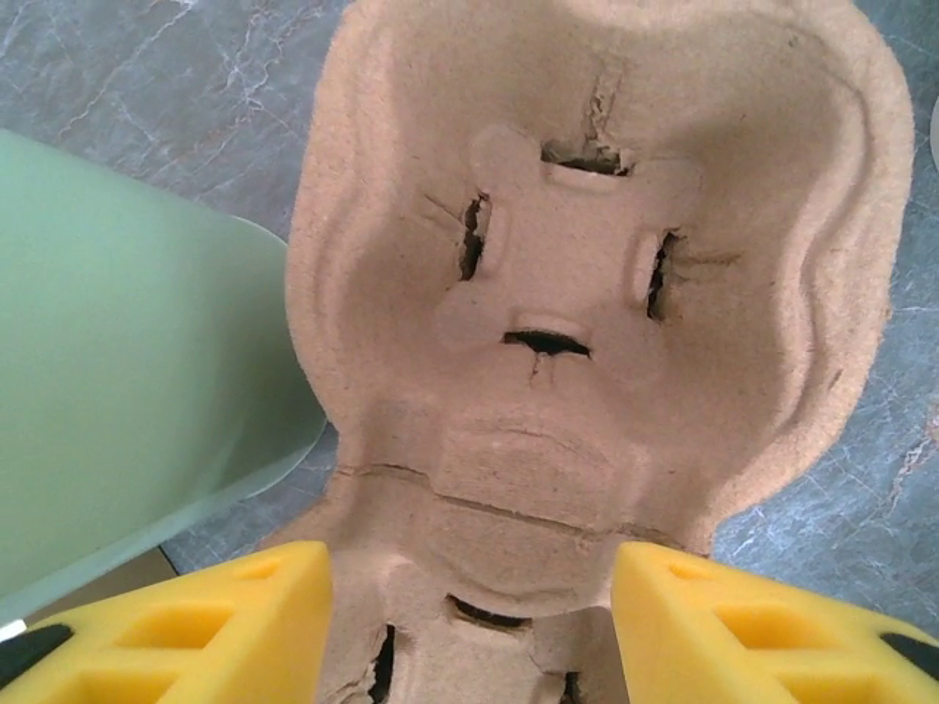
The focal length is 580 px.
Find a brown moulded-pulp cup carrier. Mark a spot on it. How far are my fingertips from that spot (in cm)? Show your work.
Where the fingertips would meet: at (469, 566), depth ≈ 9.4 cm
Brown moulded-pulp cup carrier: at (597, 226), depth ≈ 14.1 cm
Forward = object depth − fingertip depth = 14.1 − 9.4 = 4.7 cm
Right of the fingertips ≈ 3.2 cm
Down from the fingertips ≈ -6.6 cm
Distance = √(forward² + right² + down²) = √(4.7² + 3.2² + (-6.6)²) = 8.7 cm
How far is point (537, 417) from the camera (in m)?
0.105
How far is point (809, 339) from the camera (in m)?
0.098
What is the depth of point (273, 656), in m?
0.069
